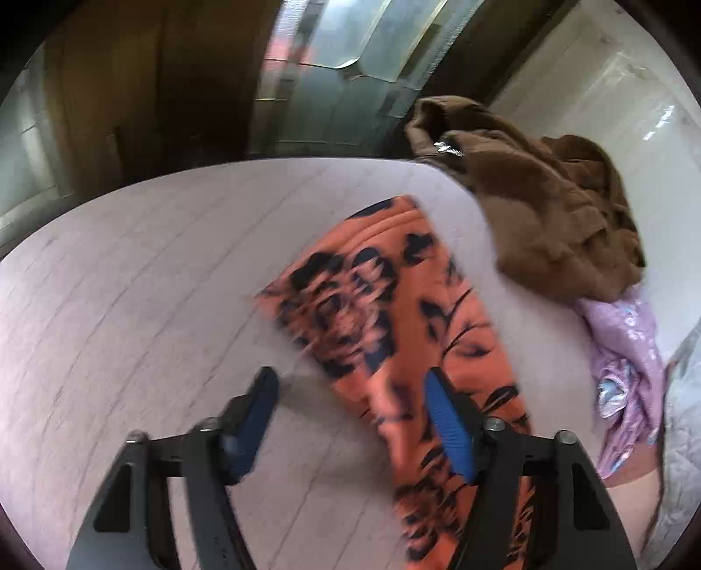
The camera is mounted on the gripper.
What distance separates the point at (189, 313) from the point at (573, 343)? In inches, please. Round it. Tell me briefly.

Around 14 in, point to point.

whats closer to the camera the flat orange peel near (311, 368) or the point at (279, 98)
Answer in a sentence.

I'd need a view that shows the flat orange peel, and this one doesn't.

Can the camera see the brown fleece garment right now? Return a boolean.

True

